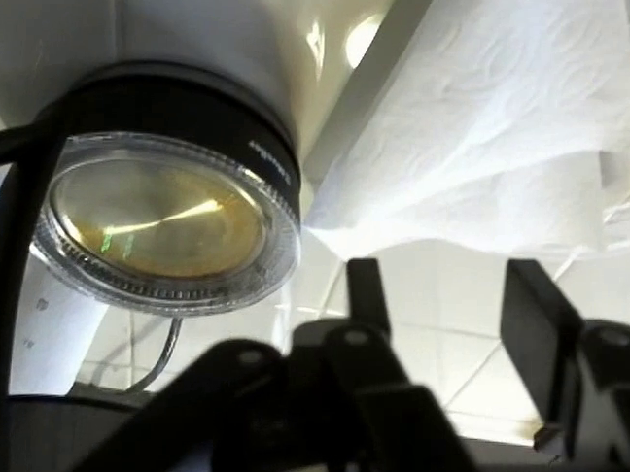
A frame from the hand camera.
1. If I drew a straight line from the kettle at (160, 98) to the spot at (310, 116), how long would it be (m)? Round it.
The vector from the kettle at (160, 98) to the spot at (310, 116) has a length of 0.08 m.
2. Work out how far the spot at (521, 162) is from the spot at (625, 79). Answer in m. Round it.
The distance separating the spot at (521, 162) and the spot at (625, 79) is roughly 0.06 m.
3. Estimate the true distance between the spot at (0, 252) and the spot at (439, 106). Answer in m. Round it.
The actual distance between the spot at (0, 252) and the spot at (439, 106) is close to 0.20 m.
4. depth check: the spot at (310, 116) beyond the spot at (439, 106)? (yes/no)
yes
